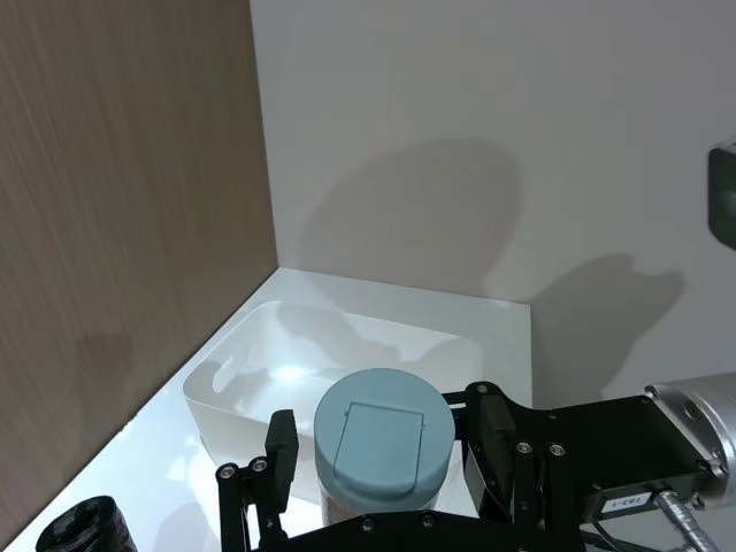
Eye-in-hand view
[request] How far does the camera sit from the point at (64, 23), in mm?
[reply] 428 millimeters
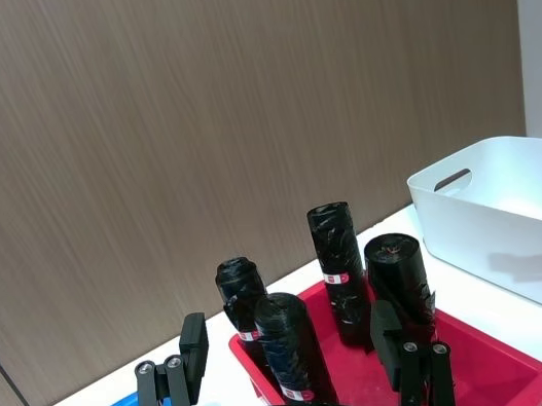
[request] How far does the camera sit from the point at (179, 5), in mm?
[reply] 499 millimeters
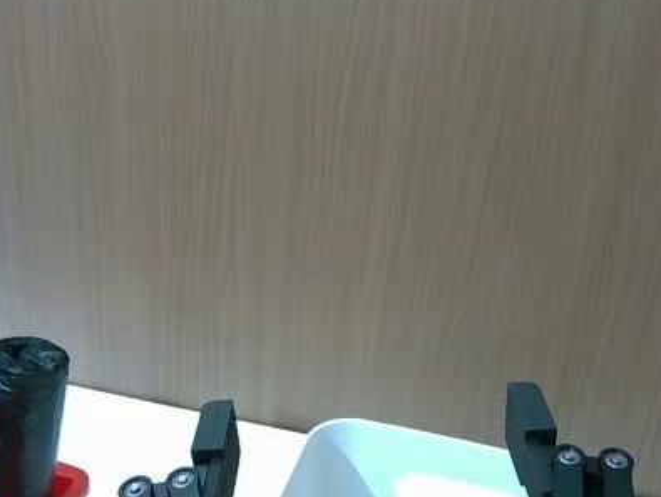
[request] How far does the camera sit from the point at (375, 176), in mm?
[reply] 489 millimeters
